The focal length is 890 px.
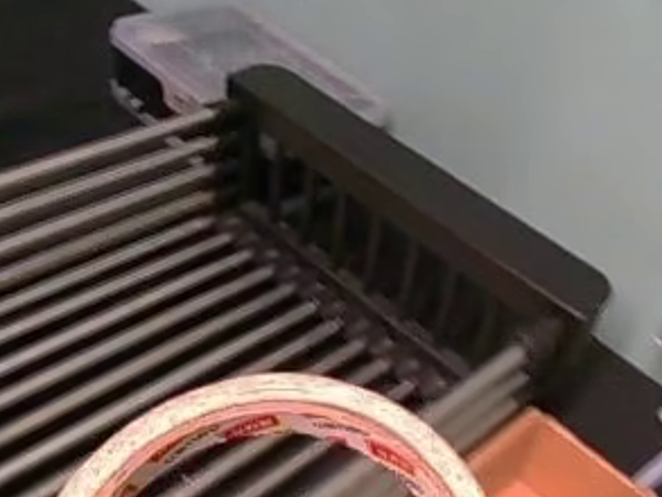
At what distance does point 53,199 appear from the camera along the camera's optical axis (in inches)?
15.64

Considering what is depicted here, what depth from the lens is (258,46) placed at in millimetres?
557

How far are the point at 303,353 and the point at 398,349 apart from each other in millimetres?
43

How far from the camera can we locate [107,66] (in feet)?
2.04

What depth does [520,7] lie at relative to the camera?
0.43 metres

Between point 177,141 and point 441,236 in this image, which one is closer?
point 441,236

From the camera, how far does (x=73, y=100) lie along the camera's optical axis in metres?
0.58

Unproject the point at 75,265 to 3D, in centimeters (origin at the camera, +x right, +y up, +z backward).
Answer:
(-11.7, -0.8, -43.4)

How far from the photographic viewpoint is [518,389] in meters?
0.33

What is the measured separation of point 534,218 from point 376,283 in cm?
10.3

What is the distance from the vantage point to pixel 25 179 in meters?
0.38

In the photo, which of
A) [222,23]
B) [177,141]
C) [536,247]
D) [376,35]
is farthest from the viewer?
[222,23]

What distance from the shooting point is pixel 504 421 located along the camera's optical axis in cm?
33.6

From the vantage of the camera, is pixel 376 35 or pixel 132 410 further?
pixel 376 35

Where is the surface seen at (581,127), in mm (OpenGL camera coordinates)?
(122, 59, -423)

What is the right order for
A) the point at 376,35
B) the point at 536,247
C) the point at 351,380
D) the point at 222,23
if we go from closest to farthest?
1. the point at 536,247
2. the point at 351,380
3. the point at 376,35
4. the point at 222,23

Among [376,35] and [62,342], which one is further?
[376,35]

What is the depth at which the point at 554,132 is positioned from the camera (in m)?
0.44

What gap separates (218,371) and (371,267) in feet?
0.27

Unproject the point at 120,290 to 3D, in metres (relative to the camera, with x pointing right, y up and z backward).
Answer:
(-0.095, -0.020, -0.428)

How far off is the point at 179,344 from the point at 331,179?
0.10m

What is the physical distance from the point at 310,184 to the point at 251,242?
0.06m

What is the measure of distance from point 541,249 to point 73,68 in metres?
0.38
